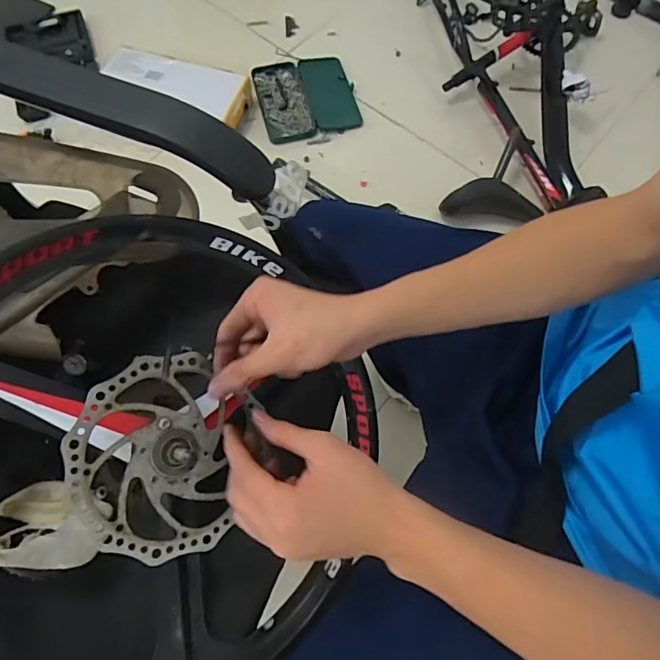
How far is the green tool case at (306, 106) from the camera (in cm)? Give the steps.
Edge pixels: (258, 106), (353, 89)
Physical span ≈ 24.8 cm
Apparent span = sqrt((353 - 258)^2 + (106 - 89)^2) = 97 px
Focal length ≈ 500 px
Depth = focal length * physical span / apparent span = 500 * 24.8 / 97 = 127.8 cm
